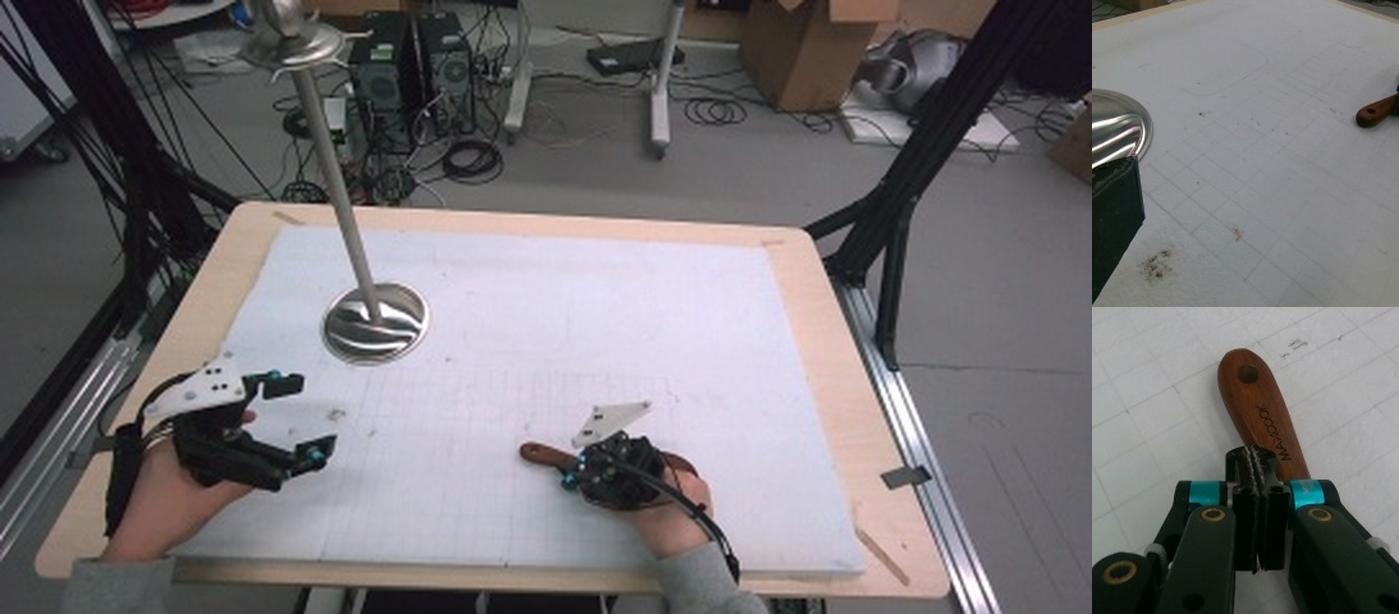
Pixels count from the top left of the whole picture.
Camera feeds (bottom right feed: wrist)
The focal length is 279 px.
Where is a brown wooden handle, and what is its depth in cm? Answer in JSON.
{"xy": [1261, 403], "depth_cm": 9.6}
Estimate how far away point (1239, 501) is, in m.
0.074
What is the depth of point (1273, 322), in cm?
14.1
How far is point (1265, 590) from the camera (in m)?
0.096
